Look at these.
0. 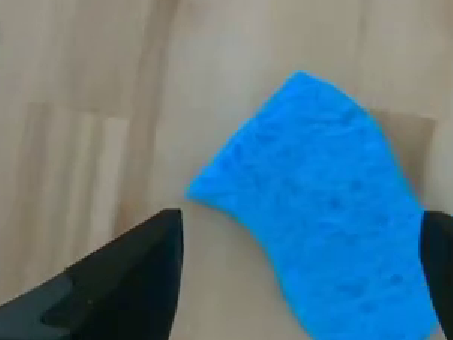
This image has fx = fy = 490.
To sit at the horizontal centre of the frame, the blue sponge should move left.
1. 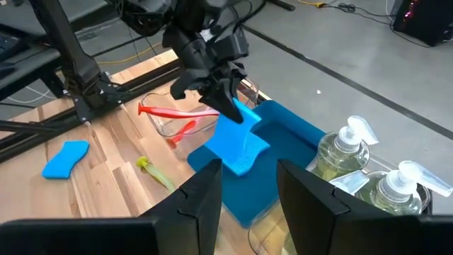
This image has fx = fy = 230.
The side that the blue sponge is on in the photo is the left.
